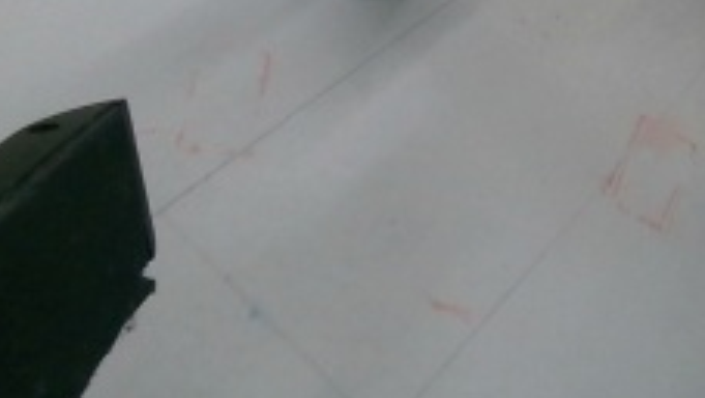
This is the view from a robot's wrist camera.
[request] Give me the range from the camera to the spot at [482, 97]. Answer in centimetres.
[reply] approximately 24cm
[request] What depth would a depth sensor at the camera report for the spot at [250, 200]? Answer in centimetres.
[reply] approximately 21cm
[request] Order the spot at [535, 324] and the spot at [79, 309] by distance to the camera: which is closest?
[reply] the spot at [79, 309]
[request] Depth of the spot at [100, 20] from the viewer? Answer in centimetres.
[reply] approximately 24cm
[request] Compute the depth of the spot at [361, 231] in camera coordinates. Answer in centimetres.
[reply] approximately 21cm
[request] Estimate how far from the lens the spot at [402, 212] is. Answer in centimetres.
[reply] approximately 22cm
